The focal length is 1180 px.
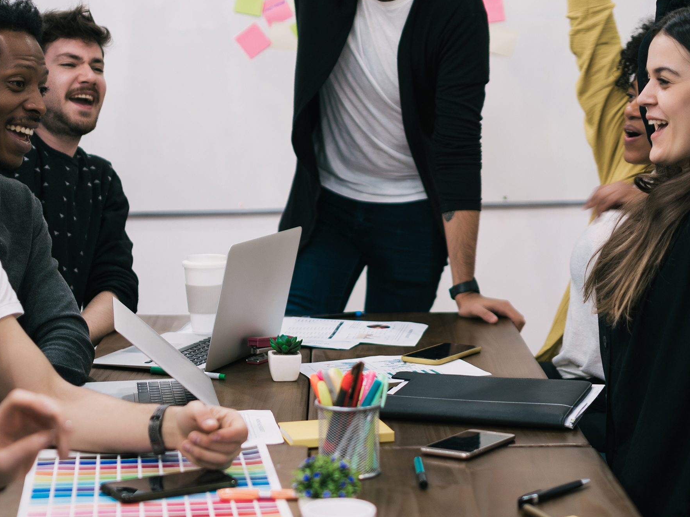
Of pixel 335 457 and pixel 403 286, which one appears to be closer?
pixel 335 457

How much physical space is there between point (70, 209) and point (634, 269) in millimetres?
1415

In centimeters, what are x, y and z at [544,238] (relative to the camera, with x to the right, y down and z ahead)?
(68, -7, 405)

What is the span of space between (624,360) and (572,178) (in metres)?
2.14

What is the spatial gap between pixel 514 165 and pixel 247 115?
926mm

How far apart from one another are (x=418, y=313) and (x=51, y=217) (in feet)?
2.94

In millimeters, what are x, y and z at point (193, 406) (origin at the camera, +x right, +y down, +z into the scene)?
(-203, 197, 1587)

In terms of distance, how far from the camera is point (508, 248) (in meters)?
4.05

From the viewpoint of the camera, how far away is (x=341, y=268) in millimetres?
3187

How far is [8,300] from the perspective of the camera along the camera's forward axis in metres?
1.89

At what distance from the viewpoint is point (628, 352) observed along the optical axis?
6.42 feet

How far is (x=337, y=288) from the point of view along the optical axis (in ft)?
10.4

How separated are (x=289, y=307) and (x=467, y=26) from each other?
0.87 metres

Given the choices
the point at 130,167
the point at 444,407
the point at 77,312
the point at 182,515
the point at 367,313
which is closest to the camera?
the point at 182,515

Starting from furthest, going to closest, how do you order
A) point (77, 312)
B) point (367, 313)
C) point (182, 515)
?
point (367, 313), point (77, 312), point (182, 515)

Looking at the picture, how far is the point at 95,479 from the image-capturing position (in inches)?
61.8

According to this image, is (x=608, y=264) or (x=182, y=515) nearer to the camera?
(x=182, y=515)

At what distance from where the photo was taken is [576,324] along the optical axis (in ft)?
7.60

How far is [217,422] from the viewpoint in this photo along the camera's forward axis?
154 centimetres

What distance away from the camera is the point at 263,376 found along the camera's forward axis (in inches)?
85.4

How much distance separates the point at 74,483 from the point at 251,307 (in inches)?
28.9

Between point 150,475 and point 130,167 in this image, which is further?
point 130,167

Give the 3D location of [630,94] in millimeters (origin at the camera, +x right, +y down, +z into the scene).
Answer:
(655, -377, 2713)
